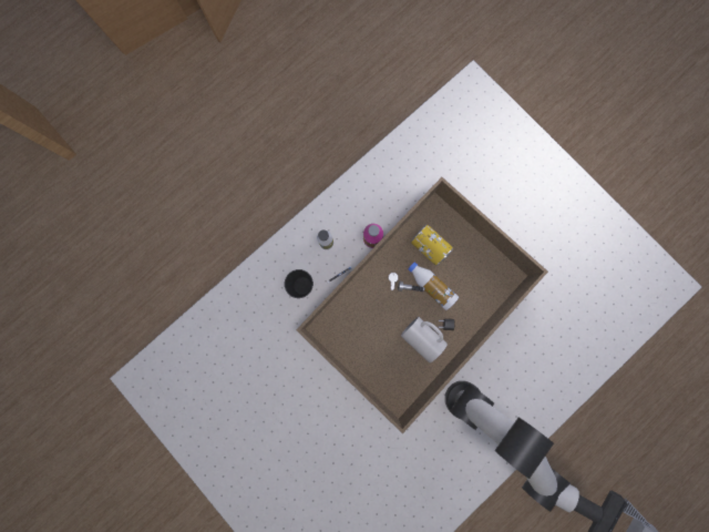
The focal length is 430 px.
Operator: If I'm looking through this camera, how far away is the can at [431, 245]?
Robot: 1.24 m
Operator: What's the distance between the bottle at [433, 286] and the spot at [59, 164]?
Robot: 1.88 m
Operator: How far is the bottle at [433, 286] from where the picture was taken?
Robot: 1.25 m
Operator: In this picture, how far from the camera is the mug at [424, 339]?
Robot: 1.21 m
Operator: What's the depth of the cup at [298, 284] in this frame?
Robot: 1.30 m
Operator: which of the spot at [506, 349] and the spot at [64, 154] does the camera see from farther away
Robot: the spot at [64, 154]
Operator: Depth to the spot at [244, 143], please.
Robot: 2.02 m
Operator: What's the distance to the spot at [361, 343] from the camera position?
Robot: 1.28 m
